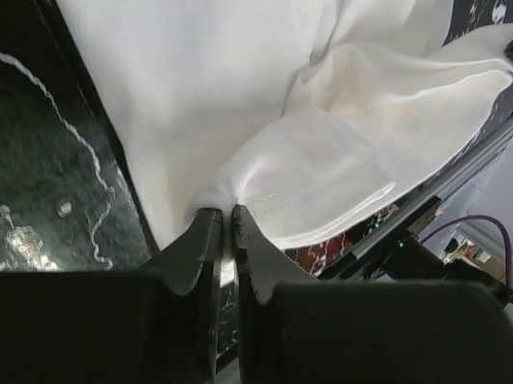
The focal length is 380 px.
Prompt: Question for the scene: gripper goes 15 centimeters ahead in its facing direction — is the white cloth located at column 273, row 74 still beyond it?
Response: No

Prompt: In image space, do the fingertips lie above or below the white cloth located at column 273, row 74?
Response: Below

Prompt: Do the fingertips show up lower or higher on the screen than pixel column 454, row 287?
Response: Higher

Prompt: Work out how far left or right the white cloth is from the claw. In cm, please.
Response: right by 2

